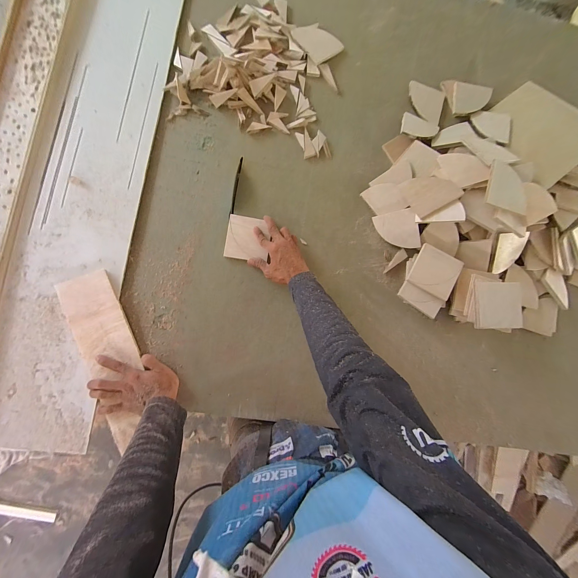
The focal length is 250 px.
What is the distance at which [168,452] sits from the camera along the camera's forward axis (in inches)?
14.91

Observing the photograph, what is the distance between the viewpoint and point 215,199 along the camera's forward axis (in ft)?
1.902

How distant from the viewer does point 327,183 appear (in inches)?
24.01

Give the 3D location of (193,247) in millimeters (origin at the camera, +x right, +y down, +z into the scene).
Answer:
(-220, -97, 568)

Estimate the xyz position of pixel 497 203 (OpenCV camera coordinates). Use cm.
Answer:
(46.7, -19.2, 55.3)

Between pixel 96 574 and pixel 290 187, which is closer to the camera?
pixel 96 574

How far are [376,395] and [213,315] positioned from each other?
390 millimetres

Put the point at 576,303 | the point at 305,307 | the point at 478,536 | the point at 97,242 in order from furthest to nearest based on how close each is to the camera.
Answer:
the point at 576,303
the point at 97,242
the point at 305,307
the point at 478,536

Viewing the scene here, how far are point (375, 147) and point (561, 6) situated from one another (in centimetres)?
222.4

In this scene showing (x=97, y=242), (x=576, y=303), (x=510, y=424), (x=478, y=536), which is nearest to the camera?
(x=478, y=536)

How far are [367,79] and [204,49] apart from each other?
1.343ft

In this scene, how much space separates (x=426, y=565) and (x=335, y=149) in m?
0.705

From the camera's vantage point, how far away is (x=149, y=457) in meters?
0.359

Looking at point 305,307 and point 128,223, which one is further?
point 128,223

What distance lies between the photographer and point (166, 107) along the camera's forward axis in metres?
0.571

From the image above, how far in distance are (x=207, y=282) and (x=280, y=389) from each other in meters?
0.297

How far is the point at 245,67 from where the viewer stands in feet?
1.852

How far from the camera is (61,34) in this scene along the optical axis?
1.746 feet

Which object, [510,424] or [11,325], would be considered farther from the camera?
[510,424]

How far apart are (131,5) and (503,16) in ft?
3.220

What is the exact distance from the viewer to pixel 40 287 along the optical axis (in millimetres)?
511

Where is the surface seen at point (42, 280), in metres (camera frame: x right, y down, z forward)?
(-0.511, -0.017, 0.512)

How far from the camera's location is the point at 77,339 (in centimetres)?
51.0
